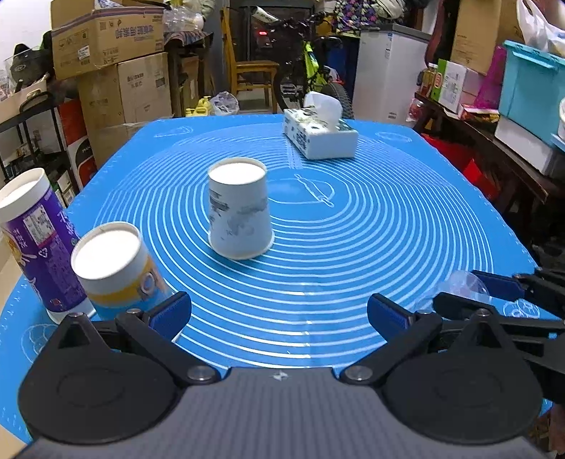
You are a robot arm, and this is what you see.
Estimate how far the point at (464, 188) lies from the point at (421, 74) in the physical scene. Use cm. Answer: 115.8 cm.
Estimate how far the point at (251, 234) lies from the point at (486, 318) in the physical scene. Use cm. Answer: 20.3 cm.
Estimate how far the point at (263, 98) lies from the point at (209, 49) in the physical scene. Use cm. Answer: 85.3 cm.
